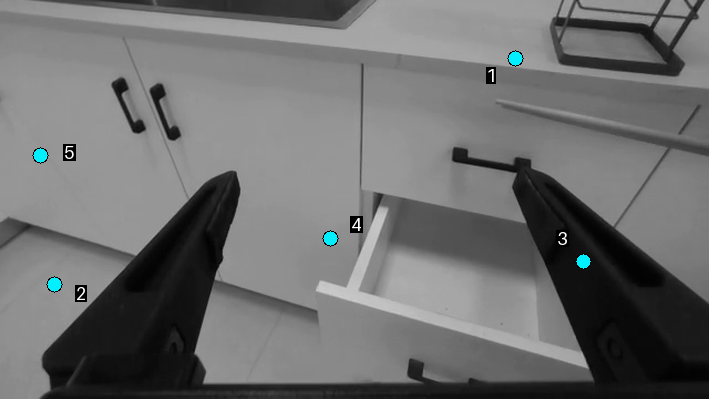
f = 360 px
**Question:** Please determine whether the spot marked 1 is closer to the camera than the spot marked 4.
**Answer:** Yes.

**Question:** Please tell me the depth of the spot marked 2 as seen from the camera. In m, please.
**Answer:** 1.041 m.

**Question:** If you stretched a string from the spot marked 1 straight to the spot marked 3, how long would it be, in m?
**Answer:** 0.401 m.

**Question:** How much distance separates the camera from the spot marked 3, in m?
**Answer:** 0.095 m.

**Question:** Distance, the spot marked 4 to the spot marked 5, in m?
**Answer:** 0.702 m.

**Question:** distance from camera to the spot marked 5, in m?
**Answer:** 0.828 m.

